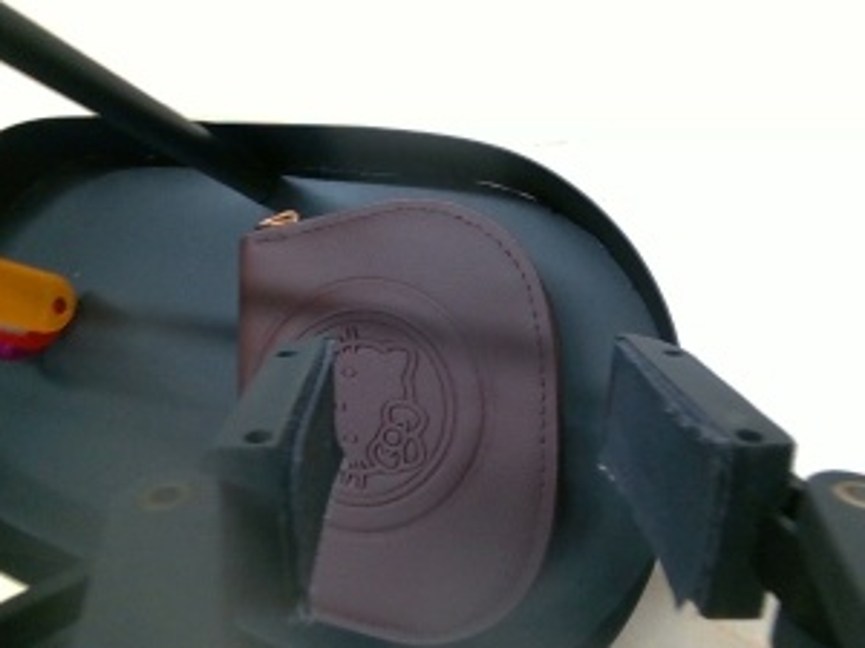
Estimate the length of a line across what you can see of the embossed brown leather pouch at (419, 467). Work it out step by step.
Real span ~ 11.0 cm
Opposite edges: (367, 207), (453, 636)
Apparent span = sqrt((453 - 367)**2 + (636 - 207)**2) = 438 px
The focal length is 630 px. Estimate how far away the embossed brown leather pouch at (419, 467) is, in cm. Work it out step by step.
Depth = focal length * real span / apparent span = 630 * 11.0 / 438 = 15.8 cm
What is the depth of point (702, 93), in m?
0.172
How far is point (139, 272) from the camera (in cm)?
23.3
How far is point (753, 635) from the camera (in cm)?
14.6
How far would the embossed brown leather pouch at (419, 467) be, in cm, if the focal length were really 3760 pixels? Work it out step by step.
Depth = focal length * real span / apparent span = 3760 * 11.0 / 438 = 94.4 cm
